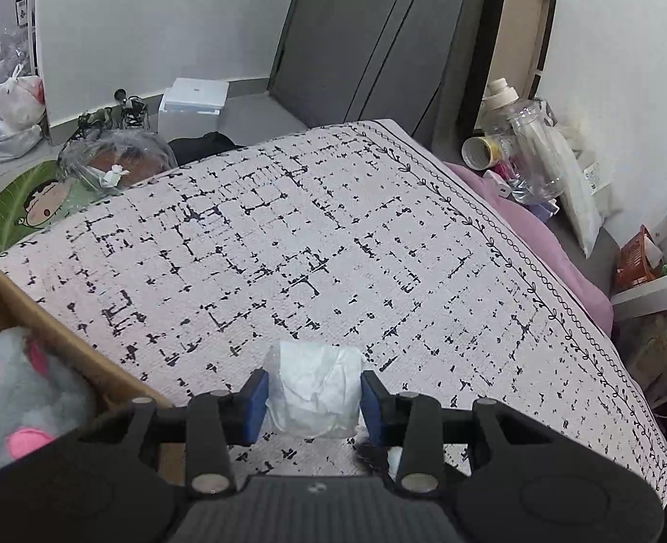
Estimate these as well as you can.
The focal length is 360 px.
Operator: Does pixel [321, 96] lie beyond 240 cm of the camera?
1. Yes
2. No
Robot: 2
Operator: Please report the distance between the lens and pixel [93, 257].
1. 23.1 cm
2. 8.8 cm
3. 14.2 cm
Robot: 1
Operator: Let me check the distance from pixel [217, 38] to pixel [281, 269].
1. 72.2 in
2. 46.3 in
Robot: 2
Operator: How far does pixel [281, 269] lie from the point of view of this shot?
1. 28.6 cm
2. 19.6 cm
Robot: 1
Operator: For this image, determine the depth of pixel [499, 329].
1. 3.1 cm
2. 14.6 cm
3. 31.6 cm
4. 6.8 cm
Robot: 3
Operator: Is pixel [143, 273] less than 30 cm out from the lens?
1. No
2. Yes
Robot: 2
